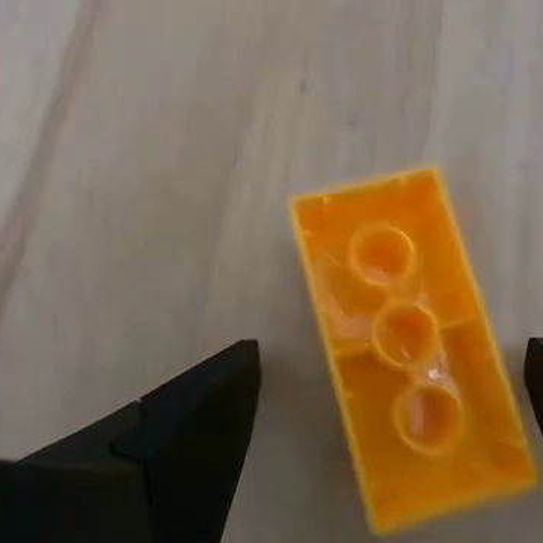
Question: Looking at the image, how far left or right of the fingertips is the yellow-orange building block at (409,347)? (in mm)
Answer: Just about 3 mm right.

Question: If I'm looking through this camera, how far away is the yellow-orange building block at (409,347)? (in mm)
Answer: Somewhere near 95 mm.

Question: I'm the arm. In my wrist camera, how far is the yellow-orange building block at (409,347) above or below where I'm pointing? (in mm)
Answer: Nudge it 9 mm up.

